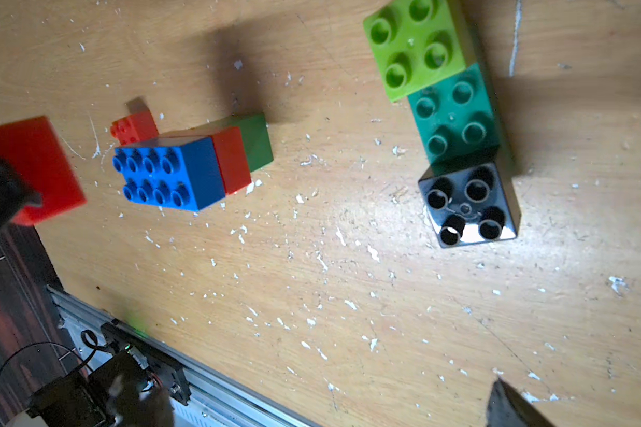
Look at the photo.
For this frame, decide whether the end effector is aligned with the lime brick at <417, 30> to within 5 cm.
No
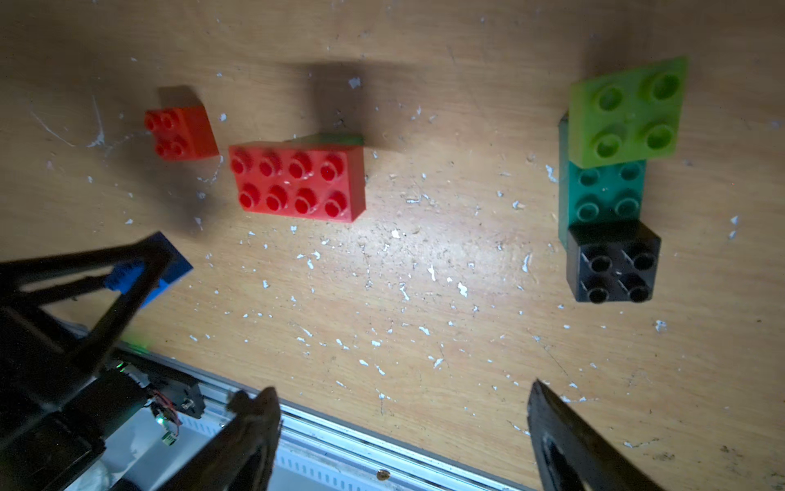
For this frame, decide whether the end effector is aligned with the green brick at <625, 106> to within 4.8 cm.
No
